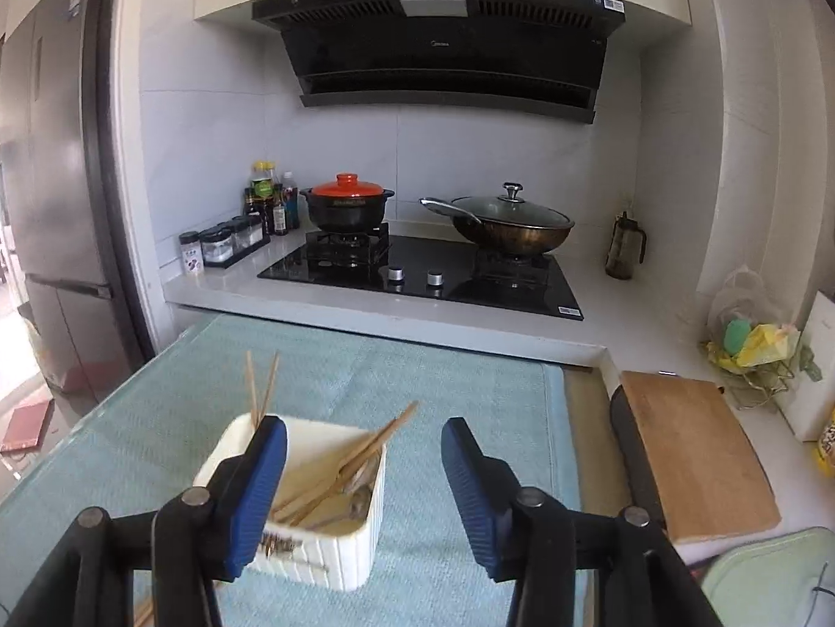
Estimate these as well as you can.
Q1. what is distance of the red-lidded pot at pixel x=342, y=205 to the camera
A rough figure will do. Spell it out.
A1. Thirty-five inches

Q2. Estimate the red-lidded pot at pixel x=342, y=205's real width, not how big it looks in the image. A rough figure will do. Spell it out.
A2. Eight inches

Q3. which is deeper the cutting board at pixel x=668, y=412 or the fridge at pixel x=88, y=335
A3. The fridge

